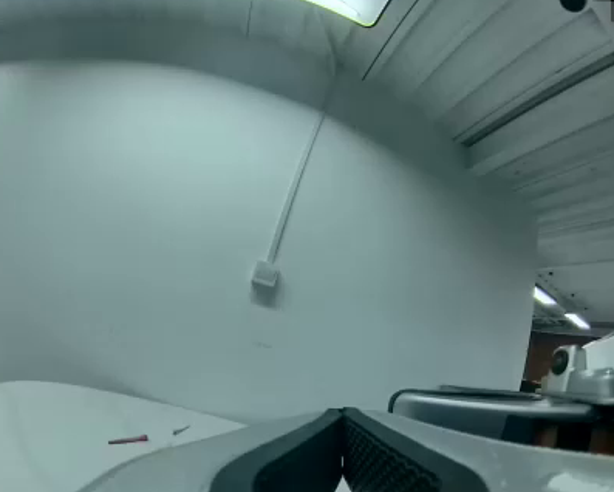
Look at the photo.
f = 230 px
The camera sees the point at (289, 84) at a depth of 1149 millimeters.
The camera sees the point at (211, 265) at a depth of 877 millimeters.
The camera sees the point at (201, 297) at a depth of 842 millimeters.
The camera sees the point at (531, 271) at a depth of 1367 millimeters.
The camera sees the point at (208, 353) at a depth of 799 millimeters.
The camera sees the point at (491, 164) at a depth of 1249 millimeters.
